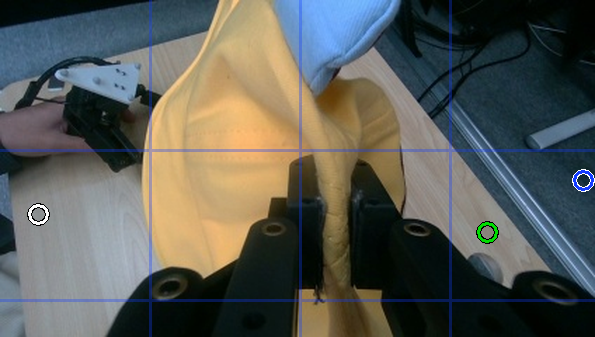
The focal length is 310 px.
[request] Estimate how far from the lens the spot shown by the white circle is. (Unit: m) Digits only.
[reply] 0.39
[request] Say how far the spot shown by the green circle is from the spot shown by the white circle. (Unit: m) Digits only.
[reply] 0.60
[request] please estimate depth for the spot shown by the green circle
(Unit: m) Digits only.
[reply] 0.42
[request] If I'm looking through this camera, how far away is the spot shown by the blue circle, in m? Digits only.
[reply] 1.17
